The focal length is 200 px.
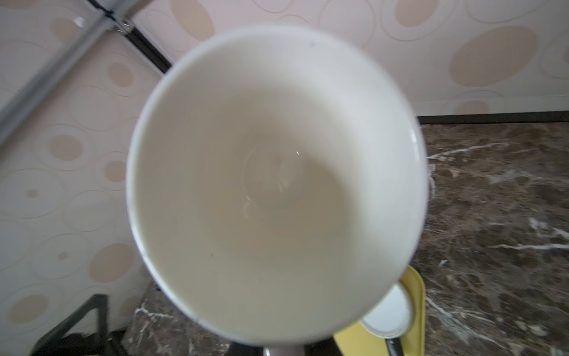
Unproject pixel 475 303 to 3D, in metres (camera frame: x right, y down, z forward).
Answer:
(0.280, 0.175, 0.291)

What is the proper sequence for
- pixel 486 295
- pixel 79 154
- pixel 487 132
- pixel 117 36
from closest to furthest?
pixel 486 295
pixel 487 132
pixel 79 154
pixel 117 36

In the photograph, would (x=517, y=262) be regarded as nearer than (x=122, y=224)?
Yes

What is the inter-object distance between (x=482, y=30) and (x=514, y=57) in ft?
0.244

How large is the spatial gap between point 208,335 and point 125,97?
63.0 centimetres

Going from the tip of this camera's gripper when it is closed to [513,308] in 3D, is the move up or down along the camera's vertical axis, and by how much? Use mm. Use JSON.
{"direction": "down", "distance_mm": 121}

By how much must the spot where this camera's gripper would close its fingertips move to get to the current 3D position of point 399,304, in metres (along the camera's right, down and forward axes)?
(0.144, 0.099, 0.153)

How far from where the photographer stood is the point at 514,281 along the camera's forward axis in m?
0.283

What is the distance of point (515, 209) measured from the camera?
0.314 meters

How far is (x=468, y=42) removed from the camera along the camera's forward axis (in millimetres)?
328

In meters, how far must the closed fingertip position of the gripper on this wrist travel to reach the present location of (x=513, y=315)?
0.382

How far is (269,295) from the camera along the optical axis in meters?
0.064

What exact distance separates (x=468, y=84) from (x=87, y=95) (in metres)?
0.864

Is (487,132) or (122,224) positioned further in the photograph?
(122,224)

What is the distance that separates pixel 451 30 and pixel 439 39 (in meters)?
0.018

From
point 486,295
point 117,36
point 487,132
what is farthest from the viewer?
point 117,36

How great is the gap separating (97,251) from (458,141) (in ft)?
3.008

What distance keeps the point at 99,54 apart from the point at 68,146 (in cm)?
23.5

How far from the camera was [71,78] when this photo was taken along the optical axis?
0.478m

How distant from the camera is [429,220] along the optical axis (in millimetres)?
359

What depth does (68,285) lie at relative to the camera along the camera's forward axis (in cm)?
51.0

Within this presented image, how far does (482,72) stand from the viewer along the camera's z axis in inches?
13.99

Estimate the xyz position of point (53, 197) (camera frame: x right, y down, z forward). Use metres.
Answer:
(-0.550, 0.048, 0.473)

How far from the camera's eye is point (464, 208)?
344 millimetres

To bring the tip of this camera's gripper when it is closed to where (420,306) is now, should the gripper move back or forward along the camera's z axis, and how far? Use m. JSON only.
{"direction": "forward", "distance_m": 0.215}

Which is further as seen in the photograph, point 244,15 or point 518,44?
point 244,15

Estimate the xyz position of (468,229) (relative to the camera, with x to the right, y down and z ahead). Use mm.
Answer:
(306, 83, 330)
